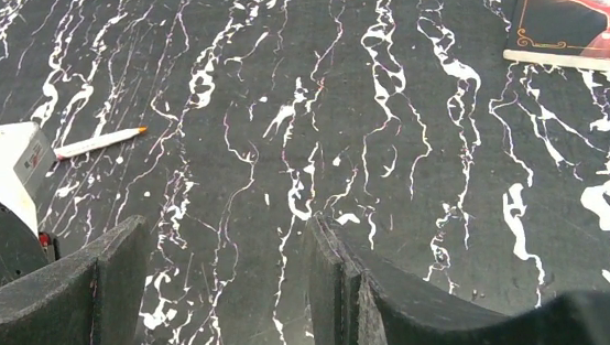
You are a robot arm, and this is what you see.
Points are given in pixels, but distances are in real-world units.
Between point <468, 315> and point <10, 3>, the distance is 66.3 cm.
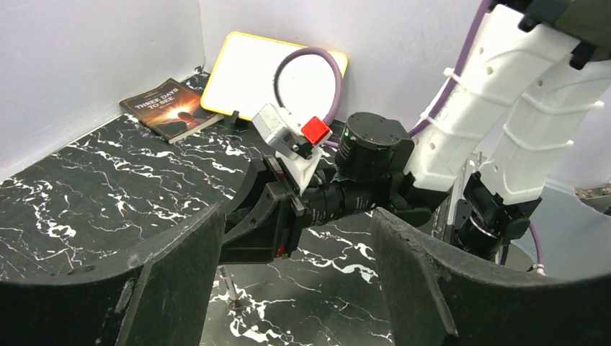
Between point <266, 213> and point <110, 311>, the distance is 22.0 cm.
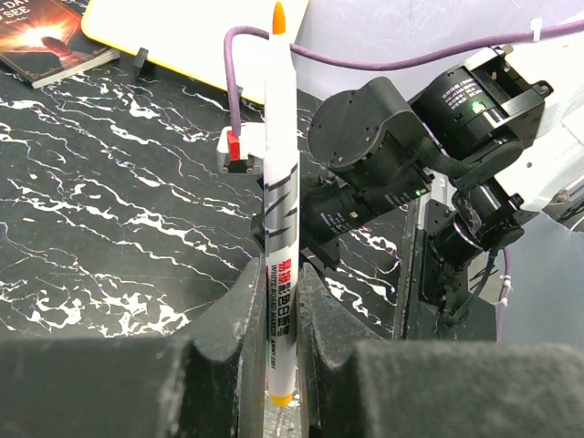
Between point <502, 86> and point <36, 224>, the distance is 44.0 cm.
